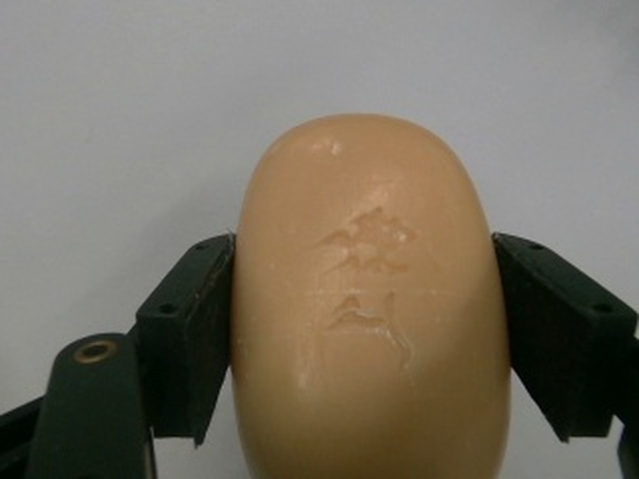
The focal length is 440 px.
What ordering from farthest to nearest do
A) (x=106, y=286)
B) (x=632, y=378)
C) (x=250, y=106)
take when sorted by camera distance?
1. (x=250, y=106)
2. (x=106, y=286)
3. (x=632, y=378)

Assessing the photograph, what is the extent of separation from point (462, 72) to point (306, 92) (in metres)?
0.08

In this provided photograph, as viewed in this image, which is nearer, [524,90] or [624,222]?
[624,222]

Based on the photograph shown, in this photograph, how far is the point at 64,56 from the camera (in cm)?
21.2

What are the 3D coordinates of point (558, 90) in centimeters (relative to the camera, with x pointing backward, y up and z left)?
(-20.4, 7.1, -11.3)

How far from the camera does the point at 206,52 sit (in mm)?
213

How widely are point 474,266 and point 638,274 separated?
0.13m

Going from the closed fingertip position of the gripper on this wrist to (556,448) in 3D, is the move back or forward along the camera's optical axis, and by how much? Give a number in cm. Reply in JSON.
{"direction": "forward", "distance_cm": 2.9}

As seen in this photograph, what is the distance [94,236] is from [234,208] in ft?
0.19

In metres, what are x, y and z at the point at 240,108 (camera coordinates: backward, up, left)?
(-0.199, 0.060, 0.036)

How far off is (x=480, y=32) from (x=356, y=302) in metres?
0.20

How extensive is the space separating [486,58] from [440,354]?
0.609 feet

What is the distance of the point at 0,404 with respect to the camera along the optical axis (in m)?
0.15

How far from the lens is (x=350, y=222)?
82 millimetres

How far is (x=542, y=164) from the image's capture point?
187 mm

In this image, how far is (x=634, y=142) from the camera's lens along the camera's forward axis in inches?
7.57

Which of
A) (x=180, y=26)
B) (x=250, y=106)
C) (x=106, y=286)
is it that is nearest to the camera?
(x=106, y=286)

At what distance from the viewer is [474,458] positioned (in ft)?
0.24

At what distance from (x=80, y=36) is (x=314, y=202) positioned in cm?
20.3

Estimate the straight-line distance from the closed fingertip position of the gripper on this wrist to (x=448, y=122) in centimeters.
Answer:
11.4

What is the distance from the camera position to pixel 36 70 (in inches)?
8.23

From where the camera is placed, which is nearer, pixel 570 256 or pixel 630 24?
pixel 570 256

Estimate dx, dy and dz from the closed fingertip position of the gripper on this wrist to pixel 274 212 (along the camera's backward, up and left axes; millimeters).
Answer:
(28, 13, 19)

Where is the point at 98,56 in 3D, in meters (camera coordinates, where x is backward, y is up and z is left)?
(-0.212, 0.090, 0.109)

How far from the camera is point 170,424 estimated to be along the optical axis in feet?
0.23

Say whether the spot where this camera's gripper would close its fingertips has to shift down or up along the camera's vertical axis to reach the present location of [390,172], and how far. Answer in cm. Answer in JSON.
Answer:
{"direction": "up", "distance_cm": 2.1}
